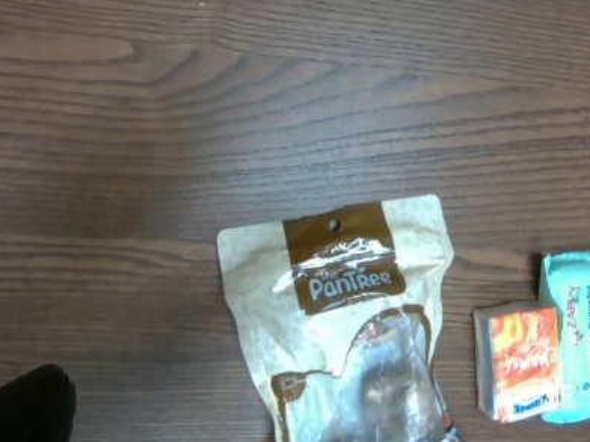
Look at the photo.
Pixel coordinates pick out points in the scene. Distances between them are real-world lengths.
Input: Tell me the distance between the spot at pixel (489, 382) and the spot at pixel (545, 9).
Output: 10.7 inches
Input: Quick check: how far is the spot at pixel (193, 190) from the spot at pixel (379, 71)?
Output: 5.8 inches
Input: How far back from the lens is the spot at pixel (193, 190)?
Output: 12.5 inches
